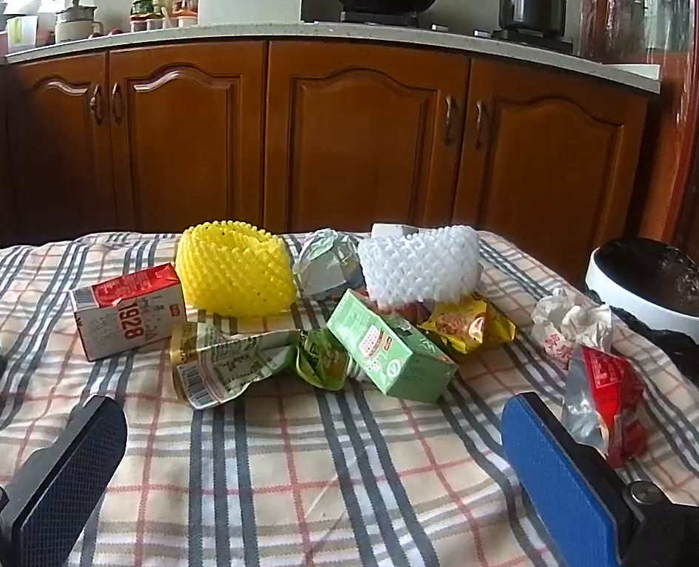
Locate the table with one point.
(279,559)

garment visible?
nope

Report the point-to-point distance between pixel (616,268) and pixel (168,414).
about 55.5cm

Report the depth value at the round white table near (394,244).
The camera can't see the round white table from here.

